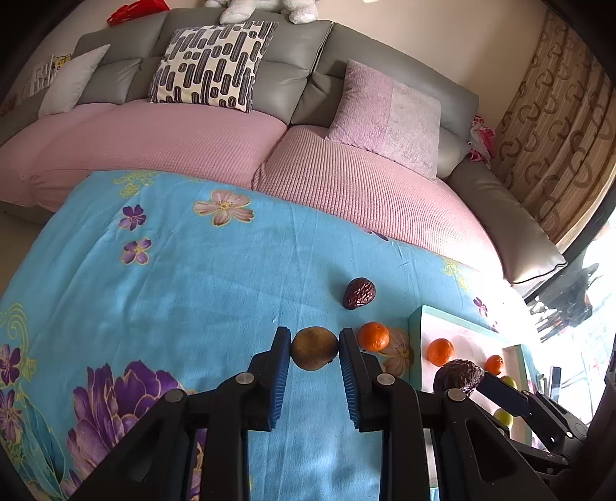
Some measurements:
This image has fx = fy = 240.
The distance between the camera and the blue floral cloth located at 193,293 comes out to 22.5cm.
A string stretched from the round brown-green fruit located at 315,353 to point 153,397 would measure 15.8cm.
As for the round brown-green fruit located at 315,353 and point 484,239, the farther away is point 484,239.
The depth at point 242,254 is 27.7cm.
